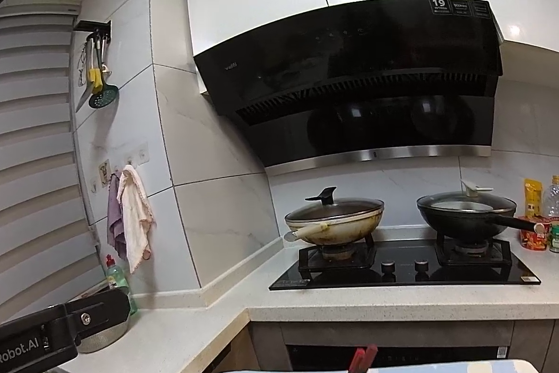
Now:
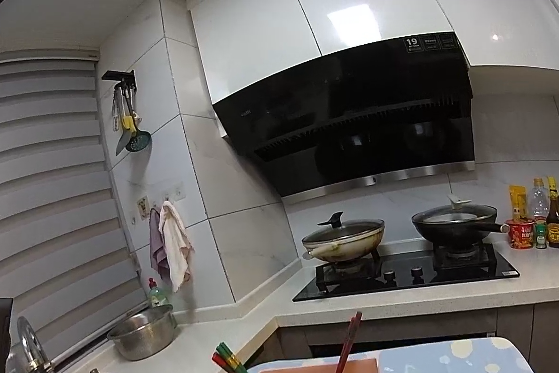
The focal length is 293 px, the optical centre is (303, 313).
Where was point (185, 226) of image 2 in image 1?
[147, 194]
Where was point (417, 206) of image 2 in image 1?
[422, 188]
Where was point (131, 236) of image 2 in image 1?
[92, 206]
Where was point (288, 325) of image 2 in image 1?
[262, 320]
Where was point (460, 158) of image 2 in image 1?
[473, 143]
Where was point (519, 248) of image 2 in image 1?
[532, 249]
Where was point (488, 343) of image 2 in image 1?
[510, 368]
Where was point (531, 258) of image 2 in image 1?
[544, 262]
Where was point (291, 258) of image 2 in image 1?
[270, 237]
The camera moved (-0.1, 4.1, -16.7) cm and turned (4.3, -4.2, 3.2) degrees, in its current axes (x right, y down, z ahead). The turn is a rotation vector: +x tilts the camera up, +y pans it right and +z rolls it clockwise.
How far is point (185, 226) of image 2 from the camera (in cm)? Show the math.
In image 1: (147, 194)
Lens distortion: too large to triangulate
Depth ≈ 92.7 cm
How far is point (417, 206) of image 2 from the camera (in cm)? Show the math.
In image 1: (422, 188)
Lens distortion: too large to triangulate
Depth ≈ 115.7 cm
